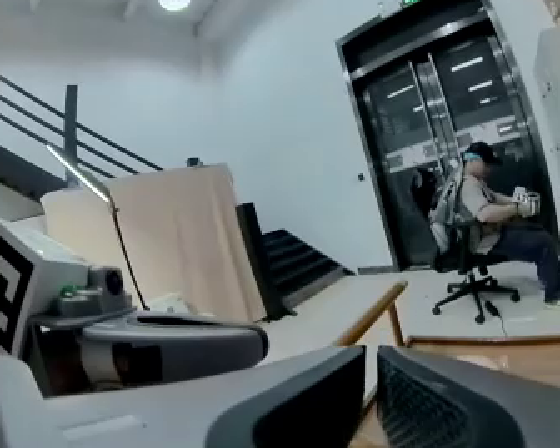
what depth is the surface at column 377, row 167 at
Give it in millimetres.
2956 millimetres.

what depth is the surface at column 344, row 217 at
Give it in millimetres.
3389 millimetres.

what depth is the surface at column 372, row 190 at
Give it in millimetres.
2988 millimetres.

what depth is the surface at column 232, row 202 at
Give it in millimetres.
2896 millimetres.

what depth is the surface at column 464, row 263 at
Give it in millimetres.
1357 millimetres.

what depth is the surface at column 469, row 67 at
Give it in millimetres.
1945 millimetres.

